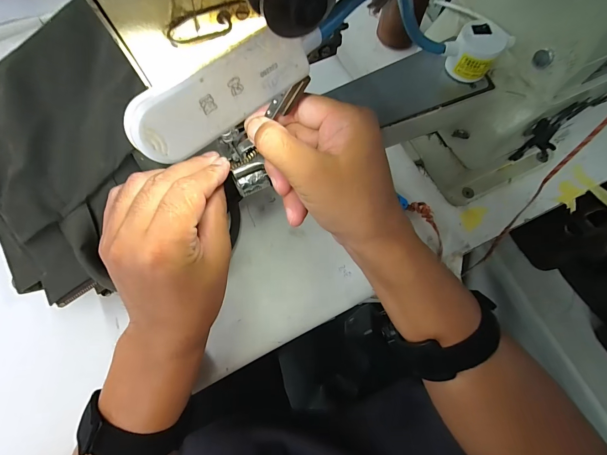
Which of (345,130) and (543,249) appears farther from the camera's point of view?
(543,249)

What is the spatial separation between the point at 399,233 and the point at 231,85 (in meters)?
0.139

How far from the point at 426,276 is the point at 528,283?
483 millimetres

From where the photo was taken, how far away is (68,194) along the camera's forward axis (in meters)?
0.286

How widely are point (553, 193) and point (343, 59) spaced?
34.4 cm

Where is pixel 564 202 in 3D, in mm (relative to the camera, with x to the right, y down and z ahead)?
(341, -32, 402)

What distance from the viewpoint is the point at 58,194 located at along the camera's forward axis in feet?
0.937

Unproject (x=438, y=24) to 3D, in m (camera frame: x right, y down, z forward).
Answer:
(0.137, -0.206, 0.312)

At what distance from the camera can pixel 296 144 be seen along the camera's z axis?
191 millimetres

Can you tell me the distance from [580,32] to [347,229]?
0.224 meters

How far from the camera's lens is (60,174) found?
0.282 metres

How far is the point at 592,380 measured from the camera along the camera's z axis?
0.502 metres

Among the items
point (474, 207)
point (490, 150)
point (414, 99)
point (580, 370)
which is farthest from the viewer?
point (580, 370)

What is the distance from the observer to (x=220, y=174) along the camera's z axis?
0.711 feet

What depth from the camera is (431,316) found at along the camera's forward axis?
0.213 m

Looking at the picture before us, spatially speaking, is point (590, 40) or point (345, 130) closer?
point (345, 130)

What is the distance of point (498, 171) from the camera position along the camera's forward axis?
1.307ft

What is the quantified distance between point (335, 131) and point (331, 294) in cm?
19.7

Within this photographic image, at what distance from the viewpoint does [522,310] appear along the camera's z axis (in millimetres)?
562

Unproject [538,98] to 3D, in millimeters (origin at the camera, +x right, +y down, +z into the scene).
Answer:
(200, -110, 261)

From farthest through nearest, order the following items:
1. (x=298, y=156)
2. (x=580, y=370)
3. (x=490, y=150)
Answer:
(x=580, y=370) > (x=490, y=150) > (x=298, y=156)

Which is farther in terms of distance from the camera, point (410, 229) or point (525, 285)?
point (525, 285)

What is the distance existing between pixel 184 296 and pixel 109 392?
0.307 feet
